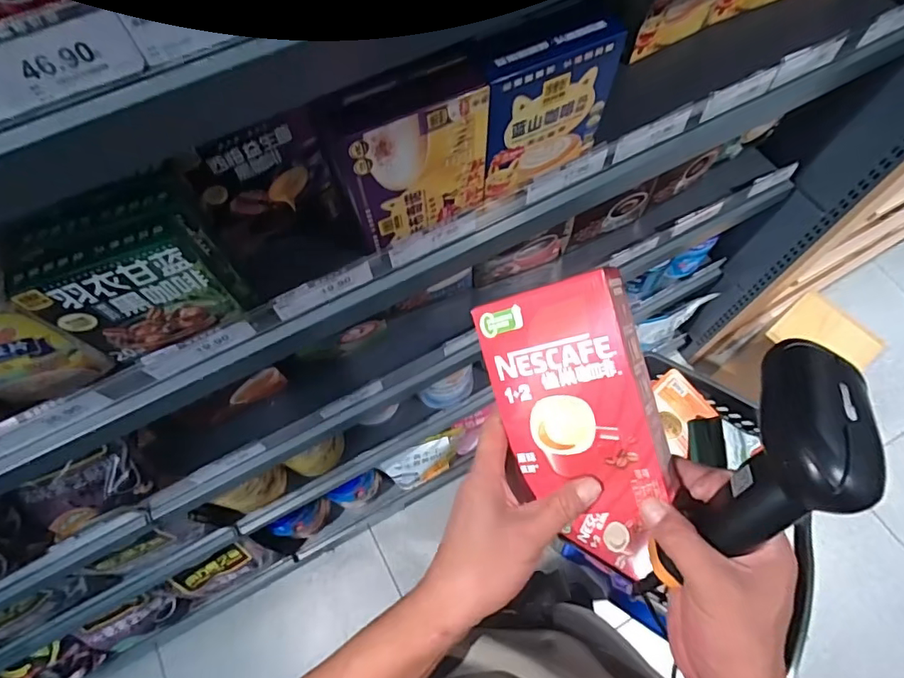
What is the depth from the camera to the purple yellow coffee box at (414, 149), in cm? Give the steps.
Opposite edges: (328, 157), (489, 89)
Actual size across the line of sight ≈ 15.6 cm
Size in the image = √((489 - 328)² + (157 - 89)²) = 175 px
Focal length ≈ 510 px
Depth = focal length · actual size / size in the image = 510 · 15.6 / 175 = 45.5 cm
